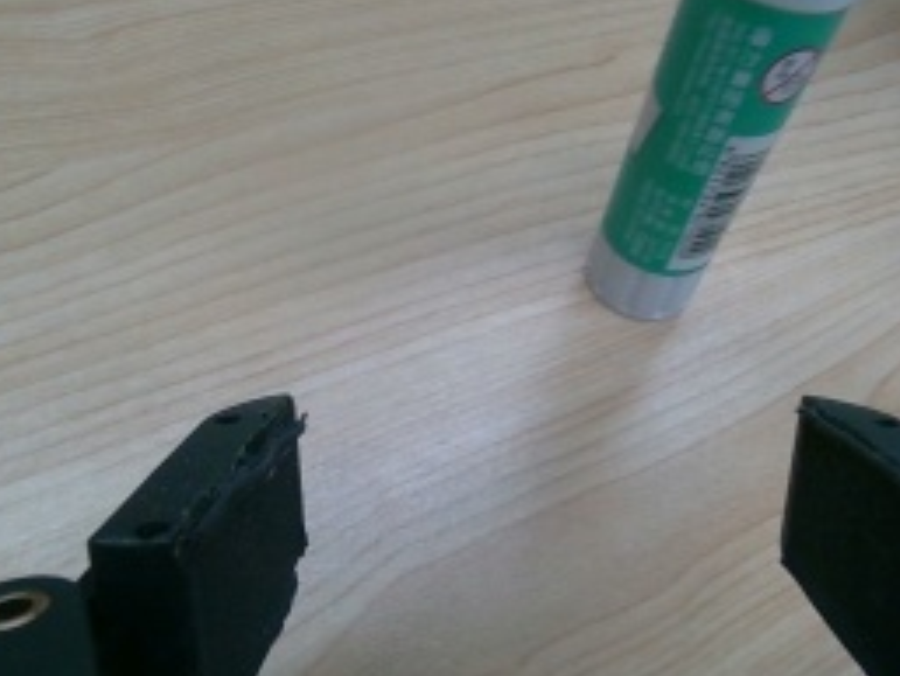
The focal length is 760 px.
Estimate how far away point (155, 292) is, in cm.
15.8
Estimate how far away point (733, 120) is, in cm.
12.7
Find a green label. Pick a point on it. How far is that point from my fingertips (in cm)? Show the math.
Where the fingertips would meet: at (534, 453), depth ≈ 11.4 cm
Green label: at (740, 57), depth ≈ 11.8 cm
Forward = object depth - fingertip depth = 11.8 - 11.4 = 0.4 cm
Right of the fingertips ≈ 3.3 cm
Down from the fingertips ≈ -6.1 cm
Total distance = sqrt(forward^2 + right^2 + down^2) = sqrt(0.4^2 + 3.3^2 + (-6.1)^2) = 6.9 cm
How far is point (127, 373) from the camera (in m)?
0.147
